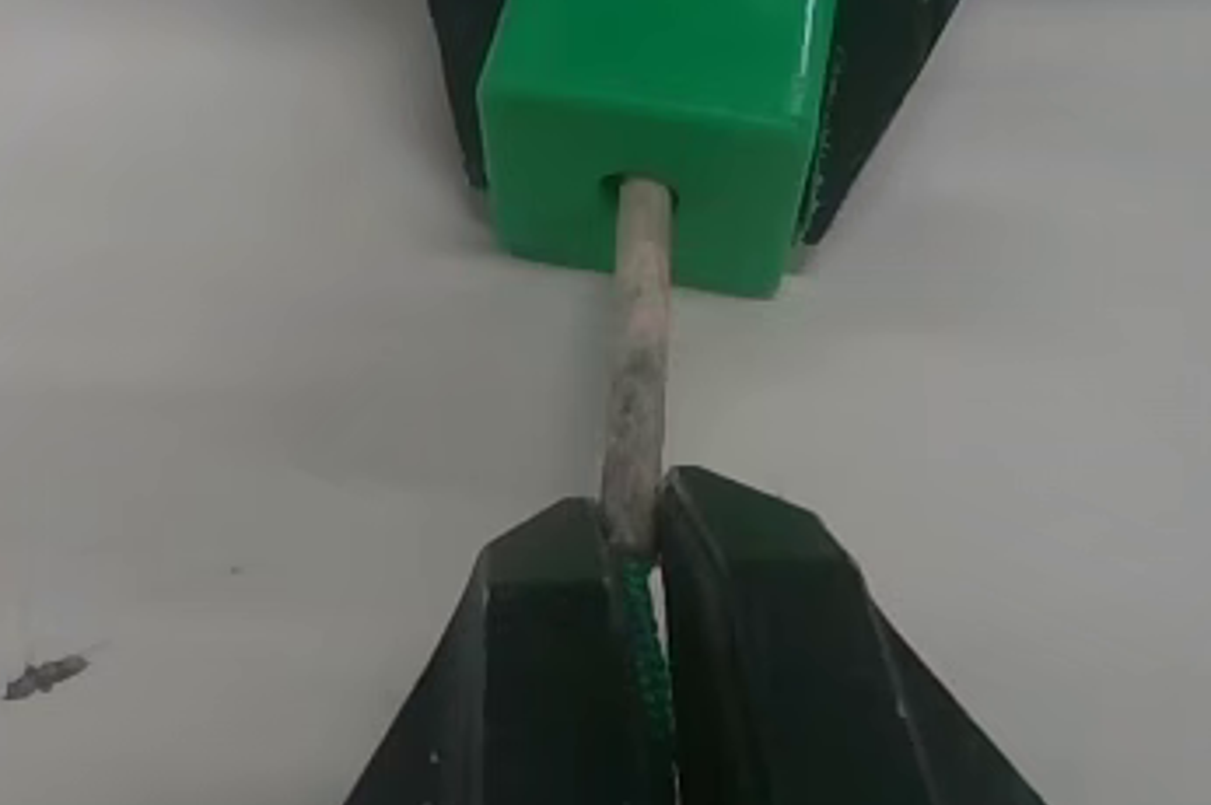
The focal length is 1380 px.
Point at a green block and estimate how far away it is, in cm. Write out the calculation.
Location: (663, 40)
Opposite edges: (492, 49), (822, 91)
Apparent size = sqrt((822 - 492)**2 + (91 - 49)**2) = 333 px
True size ~ 3.0 cm
Distance from the camera = focal length * true size / apparent size = 1380 * 3.0 / 333 = 12.4 cm
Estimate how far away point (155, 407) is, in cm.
13.9
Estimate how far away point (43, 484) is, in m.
0.137
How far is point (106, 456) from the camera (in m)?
0.138
